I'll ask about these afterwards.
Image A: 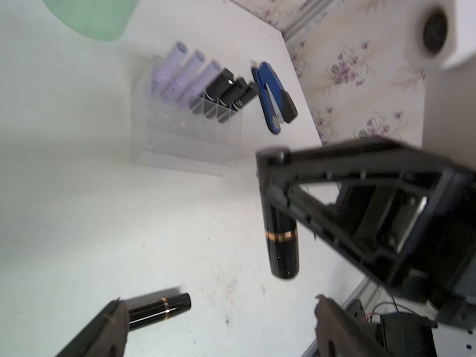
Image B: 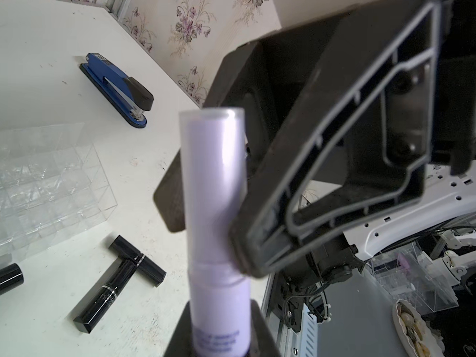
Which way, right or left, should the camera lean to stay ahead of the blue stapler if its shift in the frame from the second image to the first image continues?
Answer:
right
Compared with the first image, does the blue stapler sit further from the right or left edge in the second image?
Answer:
right
